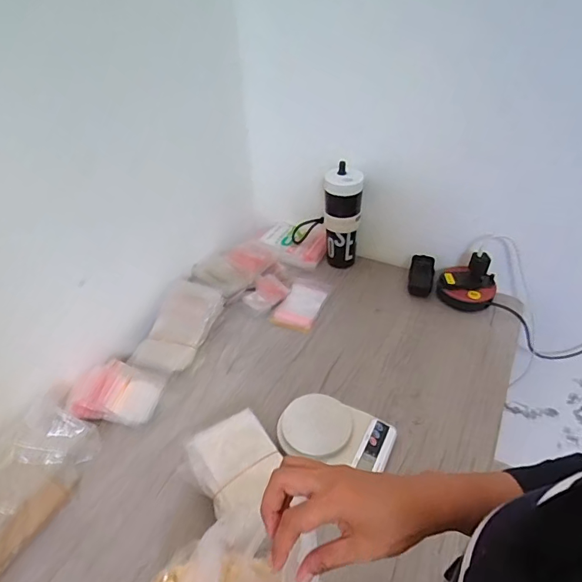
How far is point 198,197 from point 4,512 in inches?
33.29

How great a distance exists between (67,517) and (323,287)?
65.6cm

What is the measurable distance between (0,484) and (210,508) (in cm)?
29.6

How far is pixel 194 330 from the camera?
0.918 metres

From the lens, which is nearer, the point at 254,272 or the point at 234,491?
the point at 234,491

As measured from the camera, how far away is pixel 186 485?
2.285 feet

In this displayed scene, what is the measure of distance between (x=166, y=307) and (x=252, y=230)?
0.463 m

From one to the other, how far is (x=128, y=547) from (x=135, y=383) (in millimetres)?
270

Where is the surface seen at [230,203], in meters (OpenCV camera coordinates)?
(-0.166, -0.242, 1.257)

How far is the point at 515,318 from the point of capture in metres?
0.969

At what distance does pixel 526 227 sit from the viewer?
0.959 meters

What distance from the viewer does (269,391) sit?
848 millimetres

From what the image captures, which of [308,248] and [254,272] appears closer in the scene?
[254,272]

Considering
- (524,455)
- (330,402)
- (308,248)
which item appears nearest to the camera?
(330,402)

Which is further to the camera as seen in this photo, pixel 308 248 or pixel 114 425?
pixel 308 248

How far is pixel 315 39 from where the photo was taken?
80.5 centimetres

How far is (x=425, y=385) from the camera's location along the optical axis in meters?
0.847

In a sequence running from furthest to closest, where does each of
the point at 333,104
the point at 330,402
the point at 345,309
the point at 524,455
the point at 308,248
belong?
the point at 524,455 > the point at 308,248 > the point at 345,309 > the point at 333,104 > the point at 330,402

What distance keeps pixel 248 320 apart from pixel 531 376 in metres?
0.734

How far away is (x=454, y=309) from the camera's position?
972 millimetres

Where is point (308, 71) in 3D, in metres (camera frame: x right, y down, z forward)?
(0.035, -0.424, 0.881)

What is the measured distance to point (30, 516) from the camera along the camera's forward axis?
64.3 cm

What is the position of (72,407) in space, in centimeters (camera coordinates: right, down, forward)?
(-37.4, 19.9, 78.2)
